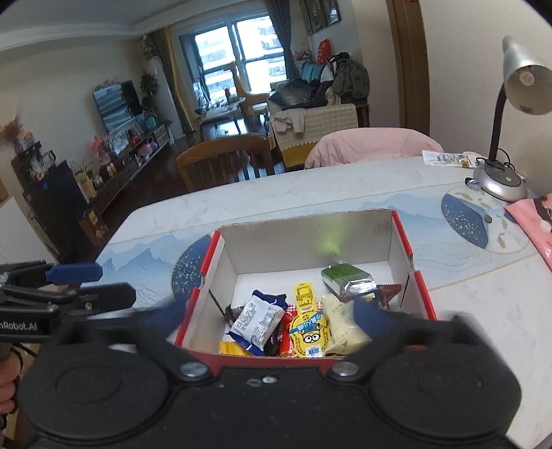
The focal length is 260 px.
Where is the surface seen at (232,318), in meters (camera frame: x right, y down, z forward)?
(-0.054, 0.116, 0.342)

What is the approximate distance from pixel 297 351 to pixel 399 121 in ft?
7.544

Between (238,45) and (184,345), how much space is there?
5.125m

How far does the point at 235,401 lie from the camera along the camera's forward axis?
0.153 ft

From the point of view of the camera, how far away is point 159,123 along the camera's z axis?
401.1 cm

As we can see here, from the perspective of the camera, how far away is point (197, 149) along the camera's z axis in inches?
42.72

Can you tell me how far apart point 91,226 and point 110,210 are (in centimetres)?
67.6

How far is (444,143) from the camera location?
3.082 ft

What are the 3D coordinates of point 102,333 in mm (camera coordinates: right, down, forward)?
(-57, 33, 69)

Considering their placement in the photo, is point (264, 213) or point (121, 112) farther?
point (121, 112)

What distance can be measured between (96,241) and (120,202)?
0.834 metres

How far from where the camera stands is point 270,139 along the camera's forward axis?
2136 mm

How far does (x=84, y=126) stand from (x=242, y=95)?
2744mm

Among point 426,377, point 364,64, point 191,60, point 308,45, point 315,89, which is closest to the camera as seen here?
point 426,377

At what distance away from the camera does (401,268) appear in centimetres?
32.4

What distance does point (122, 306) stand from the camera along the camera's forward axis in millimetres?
152

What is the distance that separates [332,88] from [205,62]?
11.483 feet

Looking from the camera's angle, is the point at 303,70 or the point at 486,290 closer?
the point at 486,290

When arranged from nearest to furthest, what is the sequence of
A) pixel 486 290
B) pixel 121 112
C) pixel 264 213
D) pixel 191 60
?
pixel 486 290, pixel 264 213, pixel 121 112, pixel 191 60

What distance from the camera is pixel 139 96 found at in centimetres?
362.9

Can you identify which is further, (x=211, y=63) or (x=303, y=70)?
(x=211, y=63)

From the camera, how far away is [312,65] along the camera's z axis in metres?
3.099

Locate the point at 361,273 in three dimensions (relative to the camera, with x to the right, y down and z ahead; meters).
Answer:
(0.120, 0.051, 0.326)
